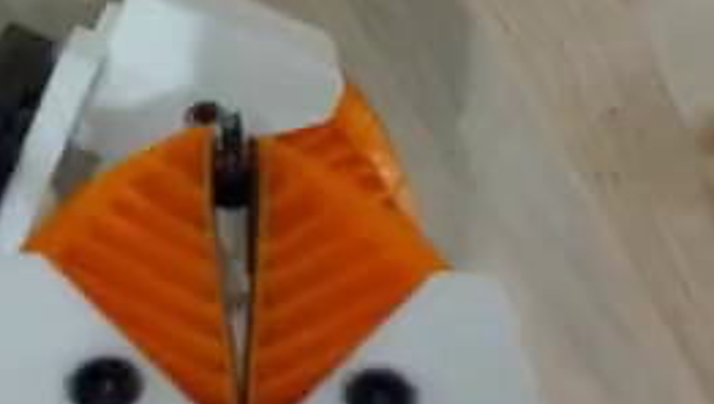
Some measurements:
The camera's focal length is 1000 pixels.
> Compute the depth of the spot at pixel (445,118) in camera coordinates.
41.8 cm
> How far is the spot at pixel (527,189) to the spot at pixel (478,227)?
2.6 cm
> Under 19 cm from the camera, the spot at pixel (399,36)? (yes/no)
No
